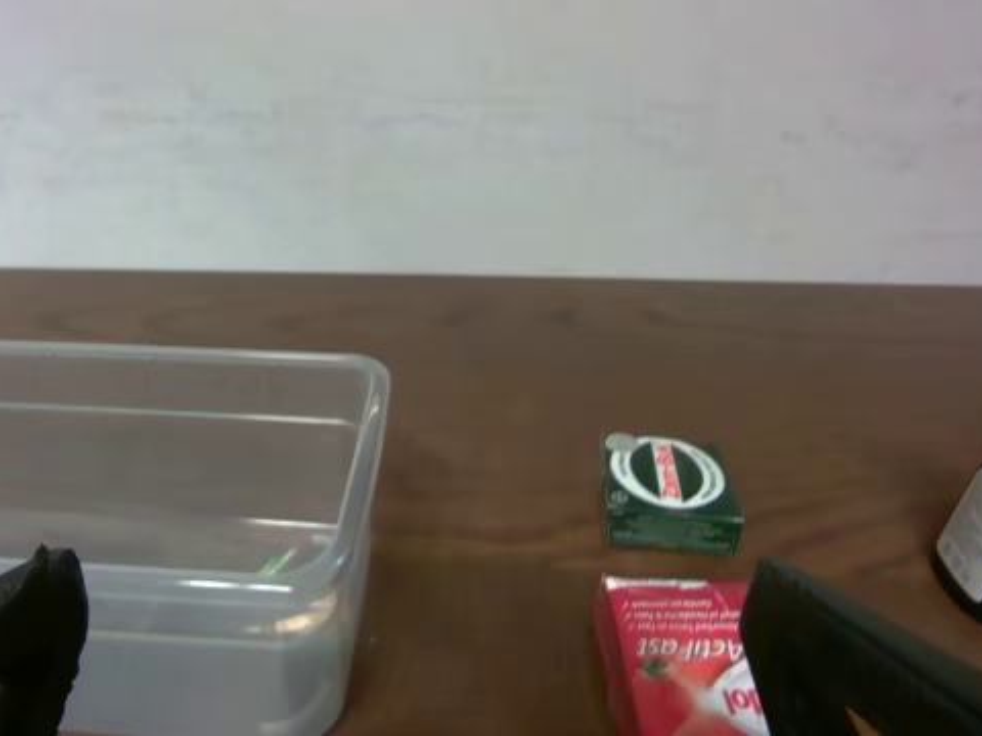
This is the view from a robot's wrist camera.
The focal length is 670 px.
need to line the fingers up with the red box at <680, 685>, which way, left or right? Right
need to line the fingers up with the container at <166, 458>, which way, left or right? Left
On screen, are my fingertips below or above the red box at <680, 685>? Above
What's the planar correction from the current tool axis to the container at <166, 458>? 12.2 centimetres left, 10.5 centimetres down
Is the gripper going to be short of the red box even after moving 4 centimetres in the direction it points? Yes
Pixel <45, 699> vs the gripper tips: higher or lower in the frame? Lower
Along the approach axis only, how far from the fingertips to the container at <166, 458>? About 20.3 centimetres
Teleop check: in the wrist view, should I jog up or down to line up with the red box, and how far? 12.2 centimetres down
